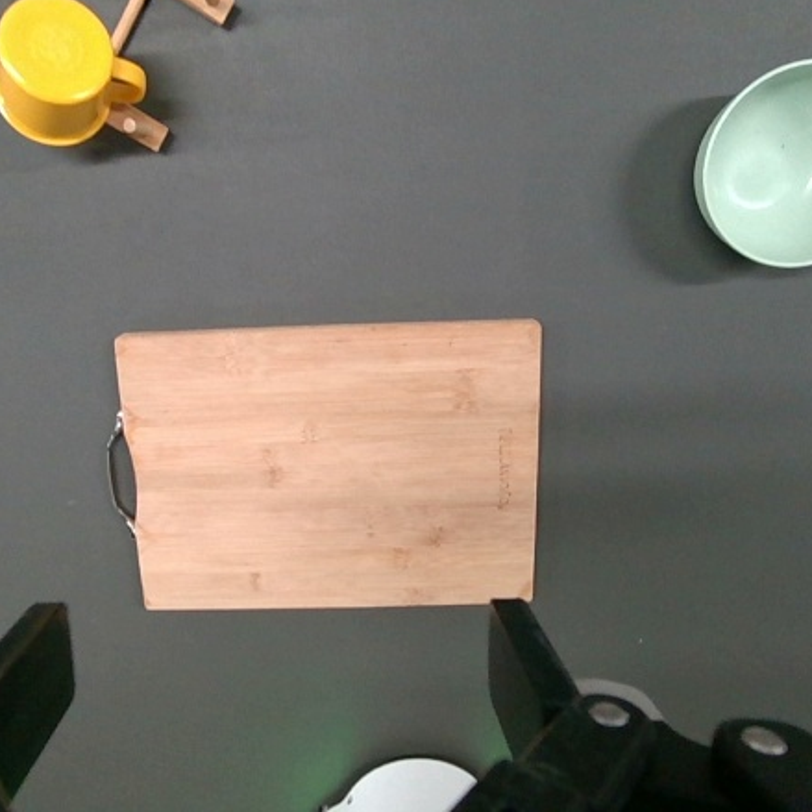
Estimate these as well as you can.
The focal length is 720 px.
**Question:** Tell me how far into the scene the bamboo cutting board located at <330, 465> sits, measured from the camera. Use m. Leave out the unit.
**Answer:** 0.579

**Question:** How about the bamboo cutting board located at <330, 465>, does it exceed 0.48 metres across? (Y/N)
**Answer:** N

